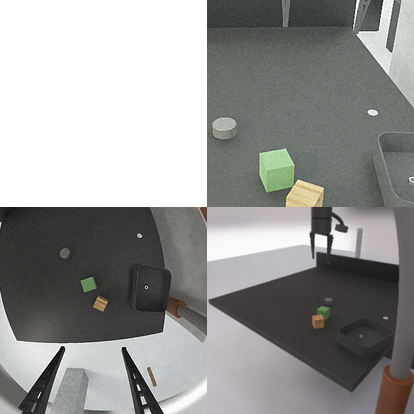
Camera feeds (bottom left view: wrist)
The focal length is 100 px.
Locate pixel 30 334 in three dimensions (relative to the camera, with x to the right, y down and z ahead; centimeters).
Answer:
(-45.6, 15.1, 47.8)

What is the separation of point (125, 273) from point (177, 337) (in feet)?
4.905

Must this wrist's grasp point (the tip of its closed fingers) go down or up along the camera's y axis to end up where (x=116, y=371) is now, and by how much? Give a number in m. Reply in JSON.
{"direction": "down", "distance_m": 0.987}

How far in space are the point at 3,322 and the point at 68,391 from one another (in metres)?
1.795

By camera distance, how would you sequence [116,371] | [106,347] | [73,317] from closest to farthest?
[73,317] < [106,347] < [116,371]

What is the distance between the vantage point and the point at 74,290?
39.1cm

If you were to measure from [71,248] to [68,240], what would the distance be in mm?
45

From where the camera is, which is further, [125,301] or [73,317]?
[73,317]

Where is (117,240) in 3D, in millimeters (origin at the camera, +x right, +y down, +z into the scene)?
(58, -281, 320)

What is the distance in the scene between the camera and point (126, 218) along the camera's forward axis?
281 millimetres

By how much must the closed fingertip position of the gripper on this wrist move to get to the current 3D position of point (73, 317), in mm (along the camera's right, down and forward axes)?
(-123, -18, 307)

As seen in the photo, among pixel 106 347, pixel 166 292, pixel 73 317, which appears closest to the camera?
pixel 166 292

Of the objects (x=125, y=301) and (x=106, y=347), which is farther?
(x=106, y=347)

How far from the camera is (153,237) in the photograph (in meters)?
0.302

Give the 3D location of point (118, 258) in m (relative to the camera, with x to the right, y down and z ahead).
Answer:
(0.060, -0.205, 0.345)

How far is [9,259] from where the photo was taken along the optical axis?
0.327m

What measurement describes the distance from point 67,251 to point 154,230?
395 millimetres

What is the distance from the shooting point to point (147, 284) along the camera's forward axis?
371 millimetres

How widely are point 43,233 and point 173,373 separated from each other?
2929 millimetres

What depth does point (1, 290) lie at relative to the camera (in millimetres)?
389

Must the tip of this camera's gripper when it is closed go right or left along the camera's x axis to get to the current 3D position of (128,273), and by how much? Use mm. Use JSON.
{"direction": "right", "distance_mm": 116}

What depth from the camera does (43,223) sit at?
0.278 metres

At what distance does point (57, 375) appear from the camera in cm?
156.6

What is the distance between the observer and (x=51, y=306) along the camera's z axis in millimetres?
416

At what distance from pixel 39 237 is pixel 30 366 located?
100.25 inches

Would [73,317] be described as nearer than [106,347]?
Yes

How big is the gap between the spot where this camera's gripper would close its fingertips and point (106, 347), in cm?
121.7
